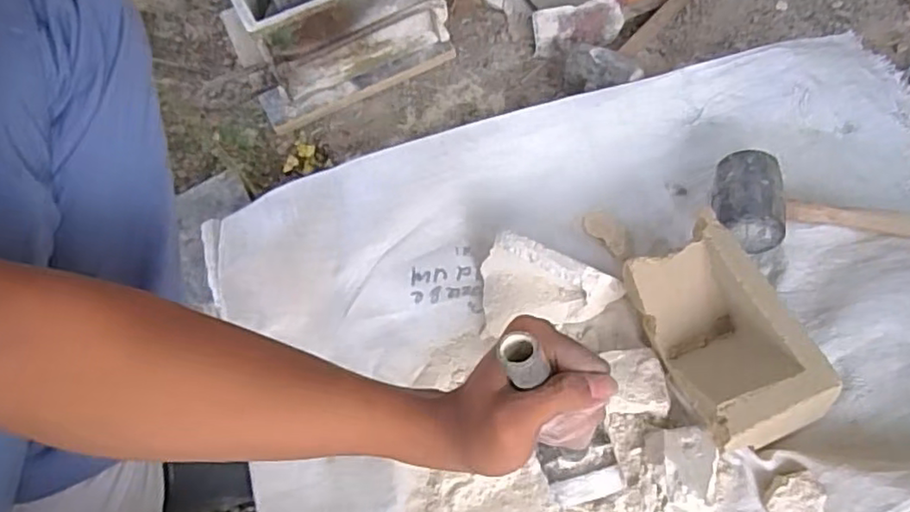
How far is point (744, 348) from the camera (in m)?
0.535
